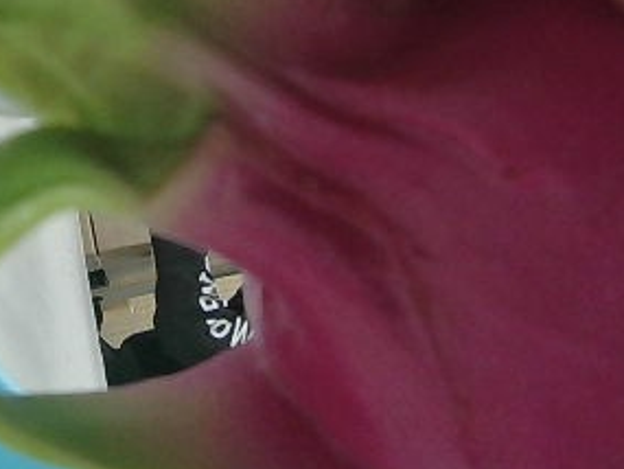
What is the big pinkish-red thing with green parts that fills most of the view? It looks like a dragon fruit seen from very close up.
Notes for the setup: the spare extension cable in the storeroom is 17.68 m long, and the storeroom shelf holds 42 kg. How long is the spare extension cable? 17.68 m
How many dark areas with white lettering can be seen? There is one dark area with white lettering on it.
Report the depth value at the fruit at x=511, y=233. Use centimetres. 9.8
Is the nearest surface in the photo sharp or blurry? It is blurry, because it is very close to the camera and out of focus.
